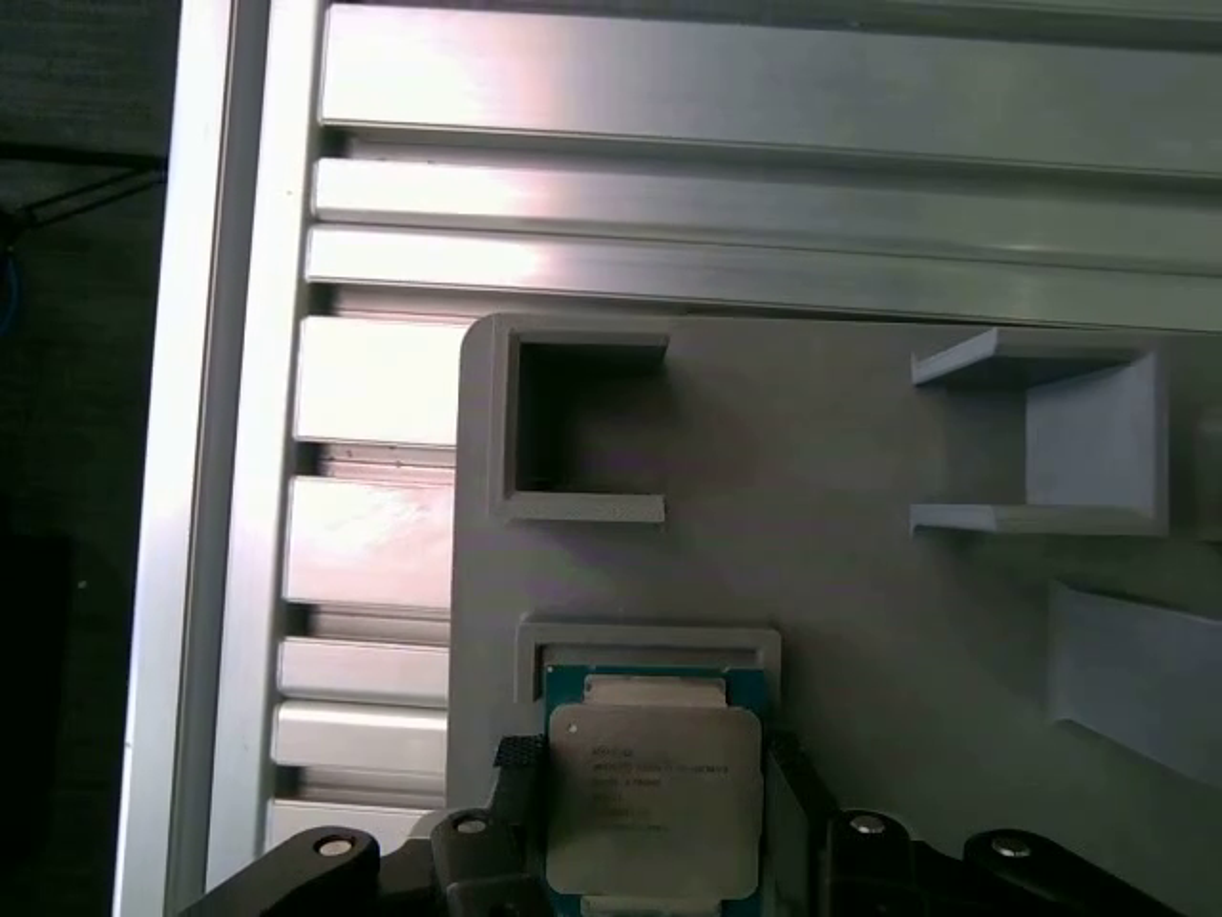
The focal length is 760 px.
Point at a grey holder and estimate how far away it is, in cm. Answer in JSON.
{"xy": [1093, 392], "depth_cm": 15.4}
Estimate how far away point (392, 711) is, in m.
0.19
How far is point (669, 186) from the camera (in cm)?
18.9
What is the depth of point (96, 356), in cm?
104.8
